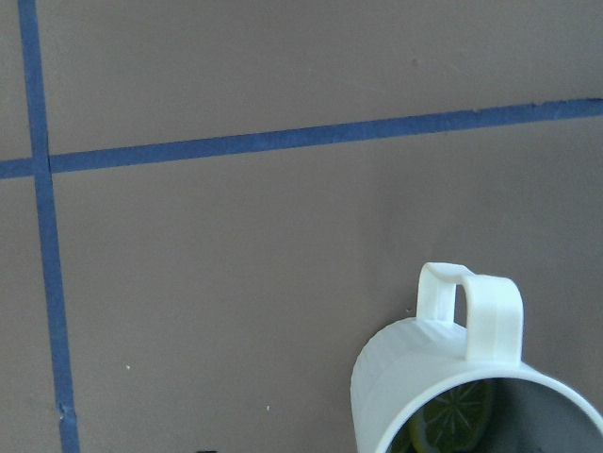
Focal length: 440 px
Judge whether the point at [128, 299] lies more than 10 cm away from the camera.
Answer: Yes
Range to the point at [149, 329]? [centimetres]
Answer: 23.8 cm
Find the depth of the point at [492, 163]. [centimetres]
Answer: 23.2 cm
what is distance between the point at [81, 310] and the point at [221, 137]
[centimetres]
Answer: 12.1 cm
distance camera the point at [321, 219]
[centimetres]
Answer: 23.5 cm
